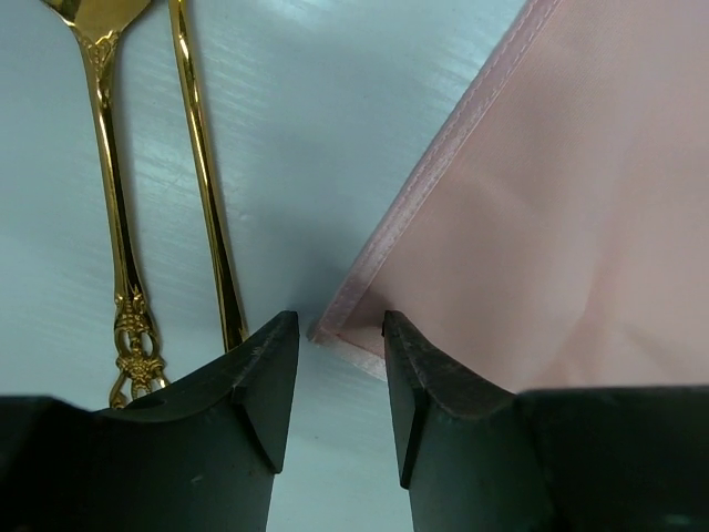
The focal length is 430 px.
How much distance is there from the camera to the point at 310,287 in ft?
0.485

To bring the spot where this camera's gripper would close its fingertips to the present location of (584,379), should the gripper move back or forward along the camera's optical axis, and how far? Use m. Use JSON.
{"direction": "forward", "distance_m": 0.022}

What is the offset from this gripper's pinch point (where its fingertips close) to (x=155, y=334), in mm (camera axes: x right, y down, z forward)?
(-65, 5, 2)

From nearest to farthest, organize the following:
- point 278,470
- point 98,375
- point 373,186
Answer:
1. point 278,470
2. point 373,186
3. point 98,375

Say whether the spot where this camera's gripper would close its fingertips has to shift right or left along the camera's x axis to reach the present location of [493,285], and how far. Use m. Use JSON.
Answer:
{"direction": "right", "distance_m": 0.053}

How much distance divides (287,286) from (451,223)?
2.30 inches

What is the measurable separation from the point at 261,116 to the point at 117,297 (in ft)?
0.253

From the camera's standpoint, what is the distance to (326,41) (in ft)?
0.380

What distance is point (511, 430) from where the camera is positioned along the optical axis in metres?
0.038

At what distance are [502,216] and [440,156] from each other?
0.095 ft

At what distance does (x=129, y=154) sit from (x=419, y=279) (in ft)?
0.322

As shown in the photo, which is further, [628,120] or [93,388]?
[93,388]

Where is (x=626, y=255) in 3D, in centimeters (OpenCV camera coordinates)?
(9.2, -0.6, 14.8)

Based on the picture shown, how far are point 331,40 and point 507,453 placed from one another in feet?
0.366

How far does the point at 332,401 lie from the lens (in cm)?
17.0

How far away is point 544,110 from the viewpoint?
12.6cm

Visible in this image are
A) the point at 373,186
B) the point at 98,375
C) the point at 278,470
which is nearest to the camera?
the point at 278,470

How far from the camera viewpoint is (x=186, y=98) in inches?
4.65

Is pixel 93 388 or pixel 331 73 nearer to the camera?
pixel 331 73

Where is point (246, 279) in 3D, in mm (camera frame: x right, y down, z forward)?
(-37, 3, 145)

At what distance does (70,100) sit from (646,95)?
0.164 meters

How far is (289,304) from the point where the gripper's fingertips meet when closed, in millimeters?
18

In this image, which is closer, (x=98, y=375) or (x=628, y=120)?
(x=628, y=120)

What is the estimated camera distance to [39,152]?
0.407 feet

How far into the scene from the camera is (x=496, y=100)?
124 millimetres

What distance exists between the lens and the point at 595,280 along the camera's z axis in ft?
0.498

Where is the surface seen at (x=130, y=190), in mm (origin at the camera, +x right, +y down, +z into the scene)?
(-69, -25, 130)
